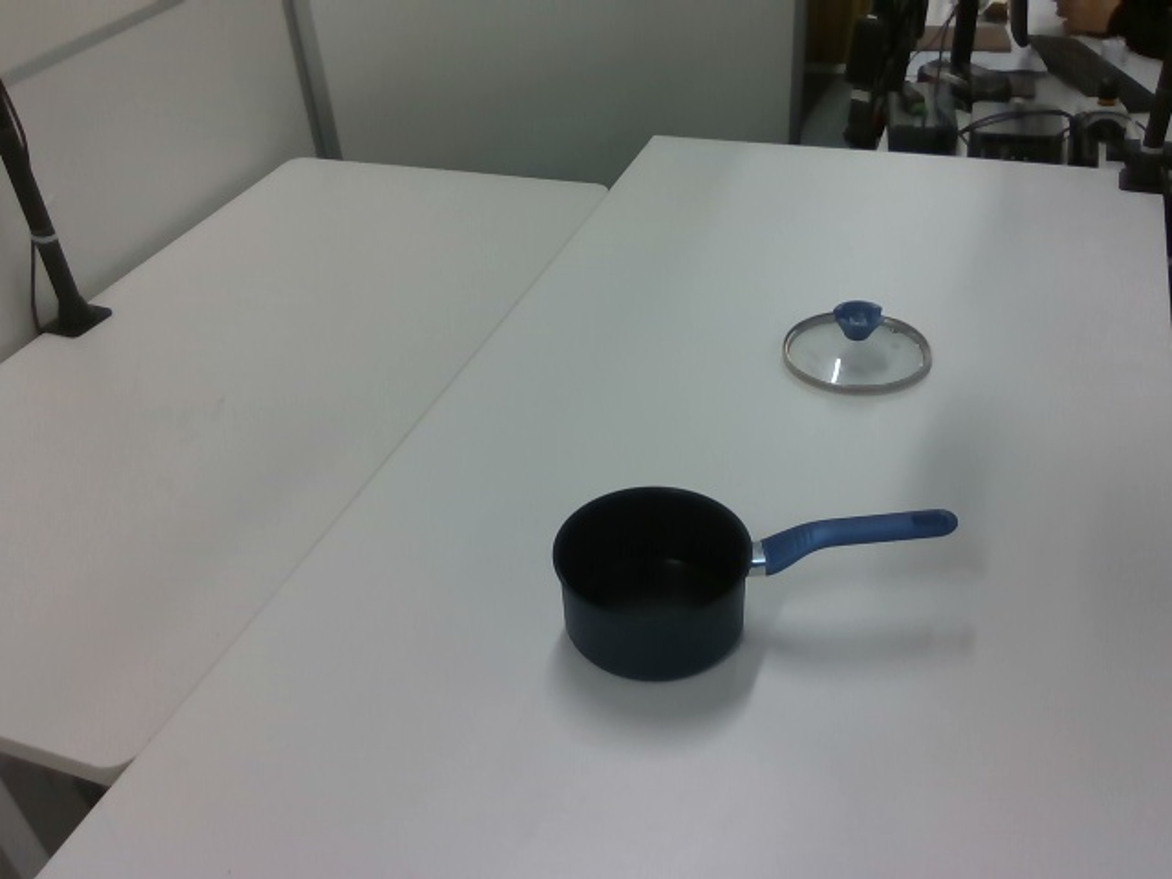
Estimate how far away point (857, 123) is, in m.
1.04
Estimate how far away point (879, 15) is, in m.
0.99
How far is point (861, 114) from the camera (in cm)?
103.0
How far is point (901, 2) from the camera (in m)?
1.00
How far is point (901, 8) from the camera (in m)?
1.00
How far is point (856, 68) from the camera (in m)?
1.01
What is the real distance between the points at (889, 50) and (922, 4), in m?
0.10
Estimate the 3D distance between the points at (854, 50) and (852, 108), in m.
0.06
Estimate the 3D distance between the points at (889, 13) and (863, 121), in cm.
9.6
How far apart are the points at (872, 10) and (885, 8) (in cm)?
1.2
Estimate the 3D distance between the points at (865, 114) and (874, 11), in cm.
8.9
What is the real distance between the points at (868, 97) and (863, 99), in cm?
0.5
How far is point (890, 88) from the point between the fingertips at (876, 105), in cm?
4.3
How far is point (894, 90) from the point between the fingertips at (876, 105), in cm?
4.3
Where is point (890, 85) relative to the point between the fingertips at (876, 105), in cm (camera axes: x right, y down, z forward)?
2.1, -2.8, 2.6
